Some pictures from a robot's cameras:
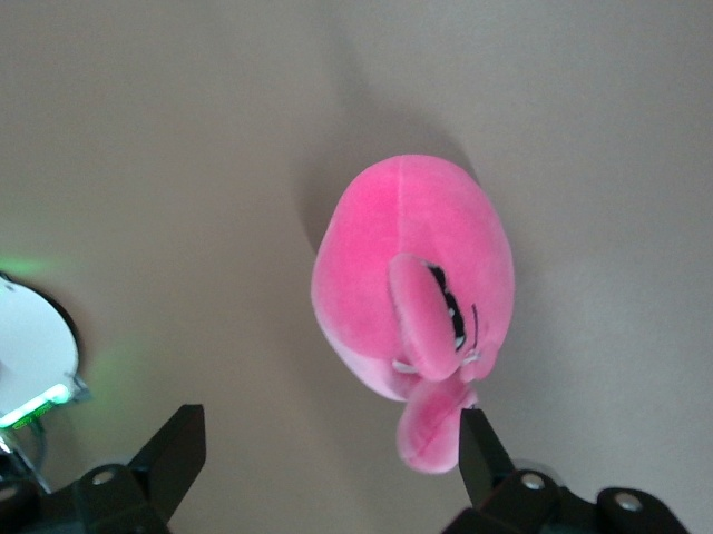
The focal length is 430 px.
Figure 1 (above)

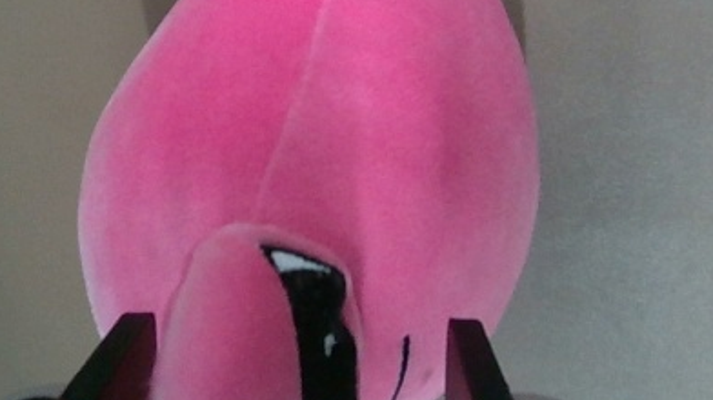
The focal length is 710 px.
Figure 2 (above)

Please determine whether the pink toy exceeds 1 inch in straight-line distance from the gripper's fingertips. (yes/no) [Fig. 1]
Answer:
Yes.
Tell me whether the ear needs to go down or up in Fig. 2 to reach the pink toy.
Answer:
Up.
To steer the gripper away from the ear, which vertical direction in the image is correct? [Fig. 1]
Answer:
Down.
